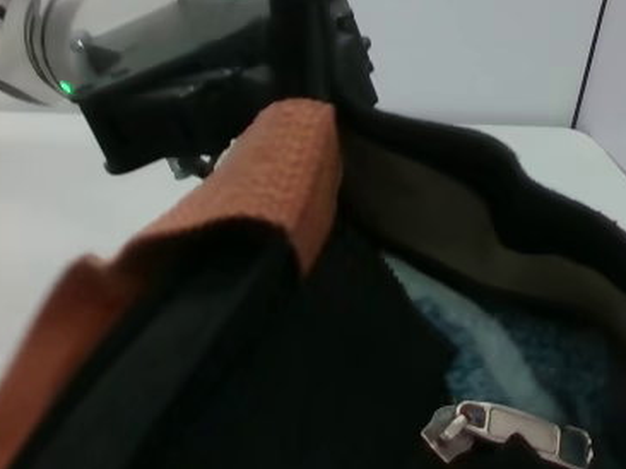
Prompt: Along the viewing direction, how far away is the spot at (x=544, y=146), in cm? Digits only.
Response: 91.6

Prompt: camera to the spot at (x=395, y=31) longer than camera to the spot at (x=98, y=231)? Answer yes or no.
Response: yes

Prompt: whether the spot at (x=69, y=11) is farther from the viewer than the spot at (x=33, y=293)
Answer yes or no.
Response: no

Prompt: Please determine how far apart the spot at (x=544, y=96) and the spot at (x=539, y=83) are. In cm, please. Digits only.
Response: 1.6

Prompt: Find the depth of the spot at (x=544, y=96). In cm, please. Digits only.
Response: 94.2

Prompt: Distance of the spot at (x=539, y=83) from the lens, in cm? Digits only.
Response: 93.3

